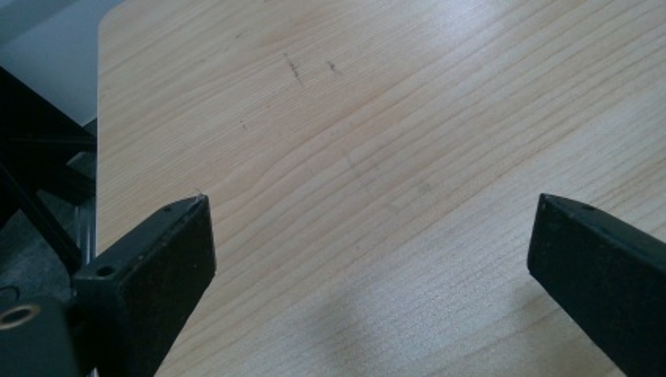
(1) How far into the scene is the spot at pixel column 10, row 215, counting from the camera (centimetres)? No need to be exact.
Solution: ~106 cm
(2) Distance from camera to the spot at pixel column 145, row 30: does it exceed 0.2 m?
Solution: yes
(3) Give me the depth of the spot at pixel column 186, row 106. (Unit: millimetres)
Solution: ~235 mm
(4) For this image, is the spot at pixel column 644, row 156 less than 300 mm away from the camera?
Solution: yes
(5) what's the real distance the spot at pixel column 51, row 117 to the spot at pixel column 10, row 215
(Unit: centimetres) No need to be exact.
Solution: ~34 cm
